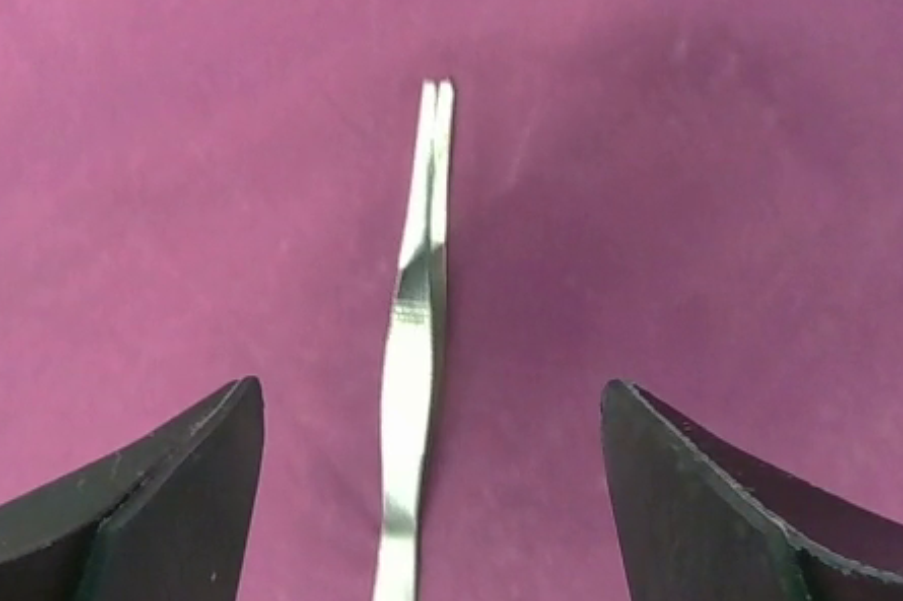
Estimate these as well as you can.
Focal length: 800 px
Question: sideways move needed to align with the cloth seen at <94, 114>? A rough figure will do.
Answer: 0.08m to the left, roughly.

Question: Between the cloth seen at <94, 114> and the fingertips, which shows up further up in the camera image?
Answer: In the camera image, the cloth seen at <94, 114> appears further up.

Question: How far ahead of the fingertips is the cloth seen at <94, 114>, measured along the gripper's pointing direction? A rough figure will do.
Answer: Estimated 0.07m.

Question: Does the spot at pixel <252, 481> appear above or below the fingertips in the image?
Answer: The spot at pixel <252, 481> appears below the fingertips in the image.

